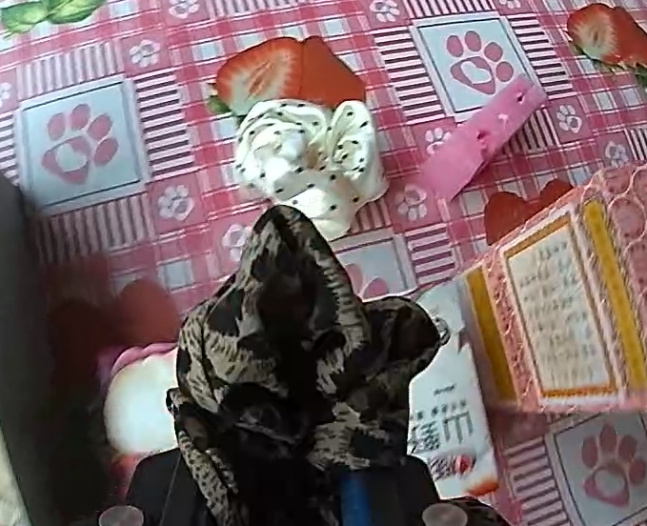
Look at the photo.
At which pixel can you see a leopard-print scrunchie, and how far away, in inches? (293,375), 4 in
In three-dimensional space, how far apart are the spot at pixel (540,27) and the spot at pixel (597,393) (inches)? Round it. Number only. 11
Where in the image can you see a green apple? Not in view.
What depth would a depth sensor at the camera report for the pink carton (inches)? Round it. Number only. 6
